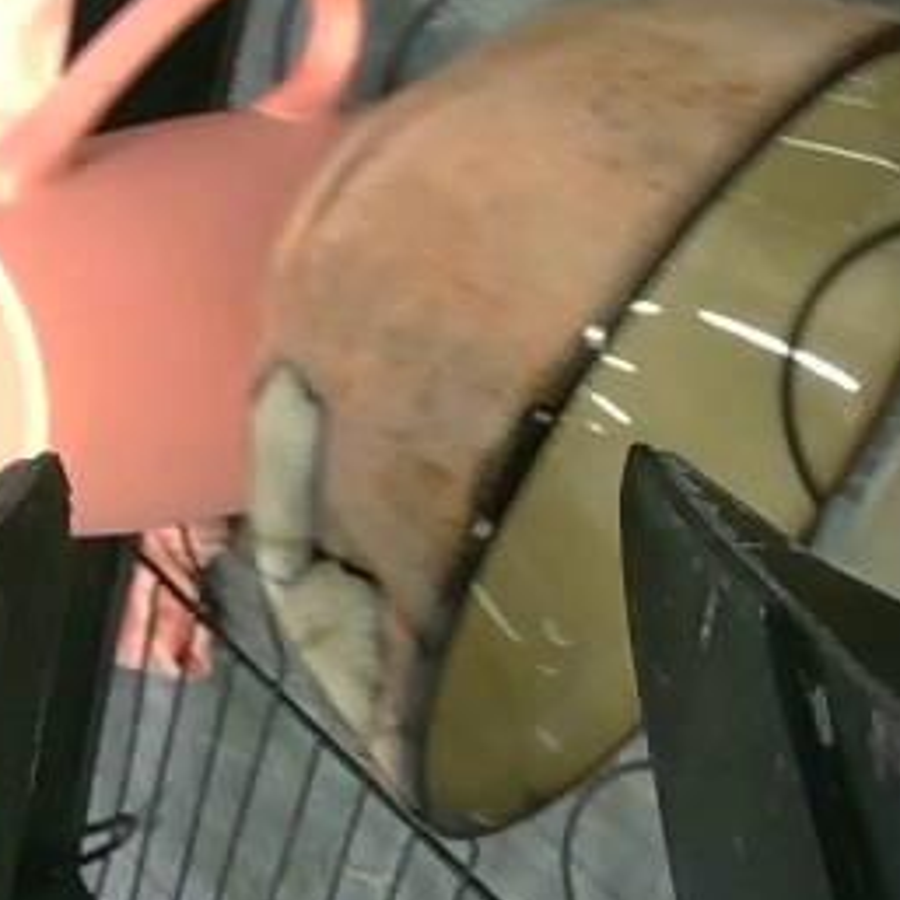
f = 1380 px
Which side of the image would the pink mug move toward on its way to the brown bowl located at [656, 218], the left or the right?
Right
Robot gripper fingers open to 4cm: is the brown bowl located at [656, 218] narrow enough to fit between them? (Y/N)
N
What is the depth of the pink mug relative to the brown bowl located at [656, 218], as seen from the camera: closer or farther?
Farther
